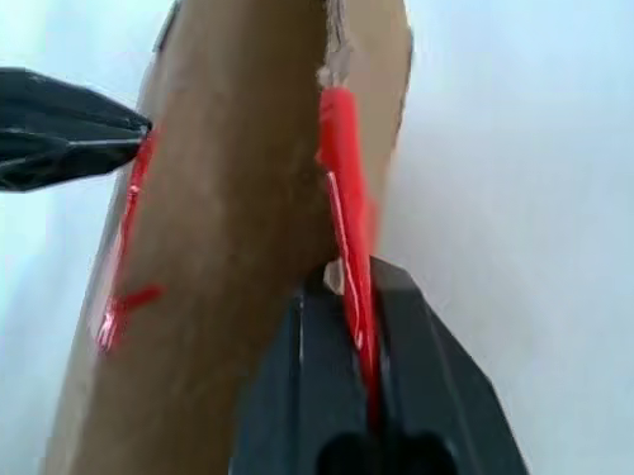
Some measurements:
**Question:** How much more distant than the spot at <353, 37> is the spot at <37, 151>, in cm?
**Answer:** 6.1 cm

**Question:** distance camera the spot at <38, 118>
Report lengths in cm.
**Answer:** 13.4 cm

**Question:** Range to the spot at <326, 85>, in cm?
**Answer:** 6.8 cm

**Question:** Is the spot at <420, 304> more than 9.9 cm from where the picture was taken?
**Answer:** No

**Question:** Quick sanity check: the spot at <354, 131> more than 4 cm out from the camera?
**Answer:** Yes

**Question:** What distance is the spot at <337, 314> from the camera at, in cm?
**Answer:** 6.8 cm

